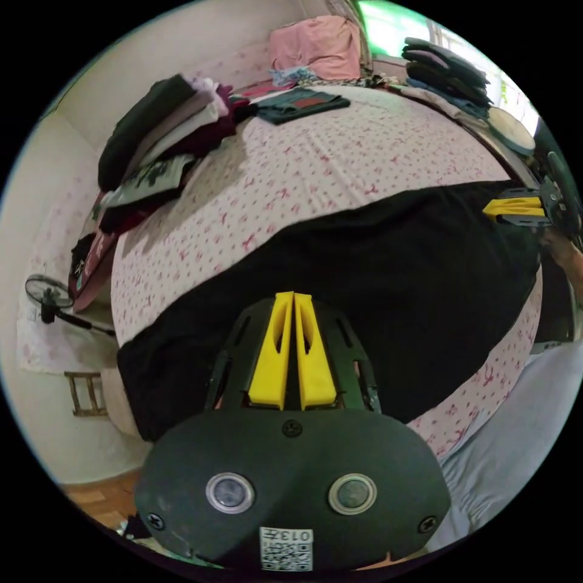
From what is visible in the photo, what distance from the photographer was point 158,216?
38.3cm

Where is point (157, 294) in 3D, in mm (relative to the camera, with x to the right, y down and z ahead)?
(-301, -3, 304)

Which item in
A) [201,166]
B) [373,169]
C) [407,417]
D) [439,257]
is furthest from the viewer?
[201,166]

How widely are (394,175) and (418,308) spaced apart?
0.861 feet

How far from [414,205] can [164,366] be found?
48.9 centimetres

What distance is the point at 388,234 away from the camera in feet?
0.716

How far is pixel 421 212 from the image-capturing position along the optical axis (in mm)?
213

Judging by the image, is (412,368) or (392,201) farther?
(392,201)

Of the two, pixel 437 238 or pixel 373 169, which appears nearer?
pixel 437 238

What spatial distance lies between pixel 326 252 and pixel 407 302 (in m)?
0.129

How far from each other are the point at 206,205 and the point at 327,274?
0.324m

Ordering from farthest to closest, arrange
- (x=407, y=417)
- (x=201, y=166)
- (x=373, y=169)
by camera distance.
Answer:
(x=201, y=166) → (x=373, y=169) → (x=407, y=417)

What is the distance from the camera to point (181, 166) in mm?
316

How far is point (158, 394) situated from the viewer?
206mm

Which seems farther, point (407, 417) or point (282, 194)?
point (282, 194)

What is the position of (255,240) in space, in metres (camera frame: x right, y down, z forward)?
(-0.065, -0.093, 0.274)

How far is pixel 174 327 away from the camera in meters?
0.239

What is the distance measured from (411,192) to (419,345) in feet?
0.821

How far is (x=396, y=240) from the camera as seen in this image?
0.700ft

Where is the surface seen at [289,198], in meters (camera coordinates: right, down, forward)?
(-0.009, -0.176, 0.282)

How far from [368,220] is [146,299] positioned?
1.586ft

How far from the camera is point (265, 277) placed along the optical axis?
239mm

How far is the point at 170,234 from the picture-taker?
1.118 feet
